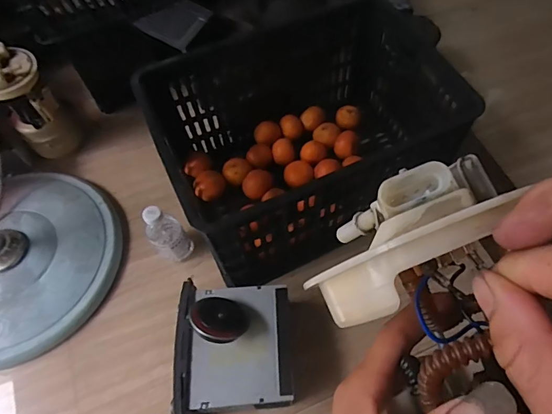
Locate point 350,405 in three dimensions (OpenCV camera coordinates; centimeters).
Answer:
(3.7, 9.7, 20.2)

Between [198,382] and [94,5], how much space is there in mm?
696

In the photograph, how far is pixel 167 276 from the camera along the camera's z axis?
81.6cm

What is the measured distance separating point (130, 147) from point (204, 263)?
31.0 cm

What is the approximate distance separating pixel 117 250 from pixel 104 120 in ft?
1.20

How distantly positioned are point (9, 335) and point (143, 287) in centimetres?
22.5

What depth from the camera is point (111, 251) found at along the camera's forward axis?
0.84m

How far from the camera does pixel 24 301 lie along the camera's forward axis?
2.565 feet

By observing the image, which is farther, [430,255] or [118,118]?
[118,118]

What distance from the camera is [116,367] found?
0.74m

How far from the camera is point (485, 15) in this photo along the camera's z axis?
1.10 m

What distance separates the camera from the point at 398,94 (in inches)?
33.12

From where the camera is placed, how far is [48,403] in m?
0.73

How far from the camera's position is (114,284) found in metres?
0.82

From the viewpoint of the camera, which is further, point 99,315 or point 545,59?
point 545,59

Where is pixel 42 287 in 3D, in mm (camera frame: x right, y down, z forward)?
(-419, 146, 794)

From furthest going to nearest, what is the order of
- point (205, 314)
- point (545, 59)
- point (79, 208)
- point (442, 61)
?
point (545, 59) > point (79, 208) > point (442, 61) > point (205, 314)

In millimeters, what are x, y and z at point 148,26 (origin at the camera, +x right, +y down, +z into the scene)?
(-242, -348, 826)

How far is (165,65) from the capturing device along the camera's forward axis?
72.6 cm

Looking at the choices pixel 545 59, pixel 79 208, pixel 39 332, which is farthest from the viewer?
pixel 545 59

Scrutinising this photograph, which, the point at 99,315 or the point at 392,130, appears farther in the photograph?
the point at 392,130

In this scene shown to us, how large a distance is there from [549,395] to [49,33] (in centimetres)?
95.6

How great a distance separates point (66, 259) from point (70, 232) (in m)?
0.05
